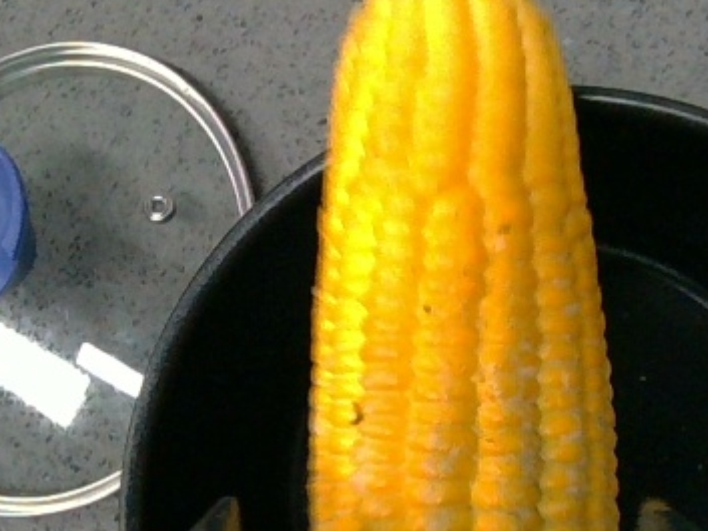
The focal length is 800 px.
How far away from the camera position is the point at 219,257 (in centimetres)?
17.5

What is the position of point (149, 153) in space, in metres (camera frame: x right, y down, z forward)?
(-0.072, -0.039, 0.286)

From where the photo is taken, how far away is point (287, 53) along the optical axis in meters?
0.281

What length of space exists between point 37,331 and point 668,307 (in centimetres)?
20.8

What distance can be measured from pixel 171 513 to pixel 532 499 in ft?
0.325

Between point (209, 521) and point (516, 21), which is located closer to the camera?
point (209, 521)

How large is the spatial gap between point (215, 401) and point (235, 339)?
0.054 feet

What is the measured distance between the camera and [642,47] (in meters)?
0.247

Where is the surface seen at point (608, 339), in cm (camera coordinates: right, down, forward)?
(7.1, 2.1, 22.1)

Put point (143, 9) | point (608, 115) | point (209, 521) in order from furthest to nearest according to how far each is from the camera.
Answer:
point (143, 9) → point (608, 115) → point (209, 521)

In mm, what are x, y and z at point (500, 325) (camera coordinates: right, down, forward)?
(22, 9, 118)

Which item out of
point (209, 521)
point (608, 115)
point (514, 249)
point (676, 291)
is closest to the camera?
point (209, 521)

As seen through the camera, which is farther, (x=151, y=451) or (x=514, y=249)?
(x=151, y=451)

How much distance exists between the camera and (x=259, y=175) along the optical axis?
27.1cm

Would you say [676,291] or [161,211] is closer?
[676,291]

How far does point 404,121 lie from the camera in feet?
0.430

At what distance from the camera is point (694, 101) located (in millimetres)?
239

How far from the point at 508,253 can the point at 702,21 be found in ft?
0.537

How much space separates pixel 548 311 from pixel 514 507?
0.098ft

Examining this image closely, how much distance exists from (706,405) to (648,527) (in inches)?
5.03

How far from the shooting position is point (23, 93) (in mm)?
309

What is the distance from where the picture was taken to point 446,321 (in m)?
0.118

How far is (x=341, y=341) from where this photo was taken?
0.406 ft
